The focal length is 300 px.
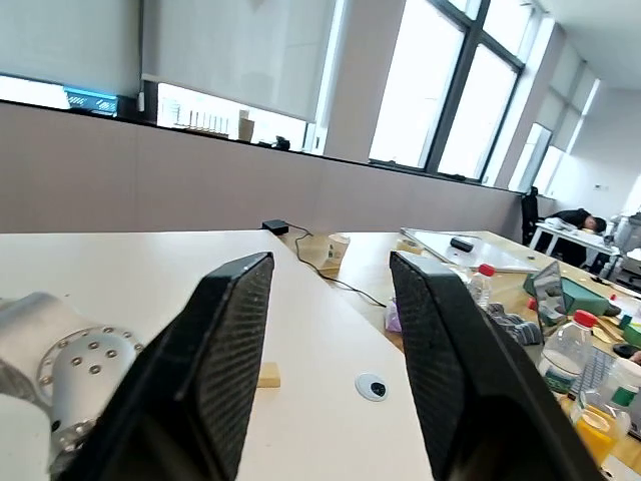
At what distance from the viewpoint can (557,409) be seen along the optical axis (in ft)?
0.167

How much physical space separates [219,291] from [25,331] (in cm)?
21.0

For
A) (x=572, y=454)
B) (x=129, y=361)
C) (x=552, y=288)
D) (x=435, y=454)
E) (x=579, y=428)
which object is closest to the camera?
(x=572, y=454)

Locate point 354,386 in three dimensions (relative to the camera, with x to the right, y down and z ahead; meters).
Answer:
(0.044, 0.246, 0.539)

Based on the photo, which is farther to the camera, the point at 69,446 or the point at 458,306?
the point at 69,446

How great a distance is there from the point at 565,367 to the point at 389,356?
308mm

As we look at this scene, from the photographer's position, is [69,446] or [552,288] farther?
[552,288]

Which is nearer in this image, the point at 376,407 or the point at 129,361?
the point at 129,361

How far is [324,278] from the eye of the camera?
3.053 feet

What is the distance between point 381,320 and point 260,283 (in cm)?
74.0

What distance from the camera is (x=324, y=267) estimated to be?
999 millimetres

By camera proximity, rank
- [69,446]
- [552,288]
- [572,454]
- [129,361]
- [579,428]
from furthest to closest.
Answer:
[552,288] > [579,428] > [129,361] > [69,446] > [572,454]

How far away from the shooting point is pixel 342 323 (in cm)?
71.2

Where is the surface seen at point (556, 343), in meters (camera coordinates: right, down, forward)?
(0.406, 0.172, 0.546)

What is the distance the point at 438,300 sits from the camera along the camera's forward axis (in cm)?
6.6

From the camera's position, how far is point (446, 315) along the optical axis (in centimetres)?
6.2

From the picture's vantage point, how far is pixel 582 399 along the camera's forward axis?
0.458 m

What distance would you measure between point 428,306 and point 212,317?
0.152 feet

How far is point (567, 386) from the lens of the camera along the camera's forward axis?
1.749 ft

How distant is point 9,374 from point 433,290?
0.249 m

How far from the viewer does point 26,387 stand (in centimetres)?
17.8

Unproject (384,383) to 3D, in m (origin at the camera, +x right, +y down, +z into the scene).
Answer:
(0.102, 0.251, 0.563)

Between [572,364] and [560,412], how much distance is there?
0.643 metres
